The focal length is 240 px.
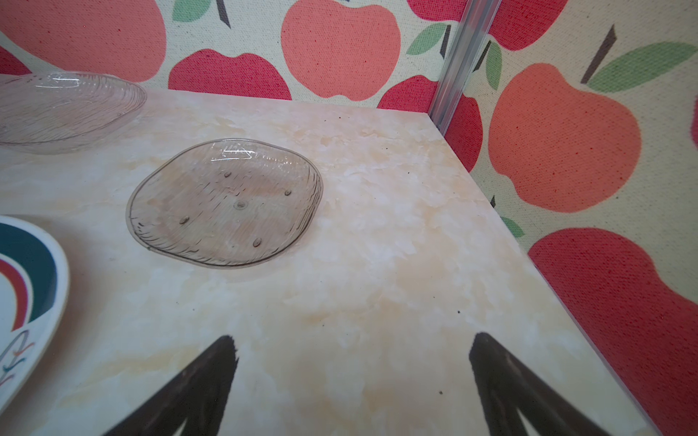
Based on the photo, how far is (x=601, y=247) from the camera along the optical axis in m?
0.24

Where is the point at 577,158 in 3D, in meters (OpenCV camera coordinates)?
(0.239, -0.050, 0.260)

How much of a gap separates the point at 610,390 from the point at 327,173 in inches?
11.29

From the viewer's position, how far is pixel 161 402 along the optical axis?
0.06 m

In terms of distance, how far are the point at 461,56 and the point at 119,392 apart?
1.716ft

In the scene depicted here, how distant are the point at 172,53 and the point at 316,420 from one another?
452mm

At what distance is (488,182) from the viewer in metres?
0.38

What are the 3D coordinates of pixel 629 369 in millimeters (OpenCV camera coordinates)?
(249, 136, 220)

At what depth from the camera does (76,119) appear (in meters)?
0.28

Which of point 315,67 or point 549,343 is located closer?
point 549,343

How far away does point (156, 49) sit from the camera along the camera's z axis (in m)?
0.34

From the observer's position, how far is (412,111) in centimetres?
47.7

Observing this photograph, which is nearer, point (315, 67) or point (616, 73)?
point (616, 73)

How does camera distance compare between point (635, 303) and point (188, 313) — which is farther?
point (635, 303)

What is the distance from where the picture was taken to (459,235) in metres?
0.25

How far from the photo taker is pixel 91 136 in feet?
0.85

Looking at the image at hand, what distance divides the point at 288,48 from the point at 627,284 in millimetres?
480
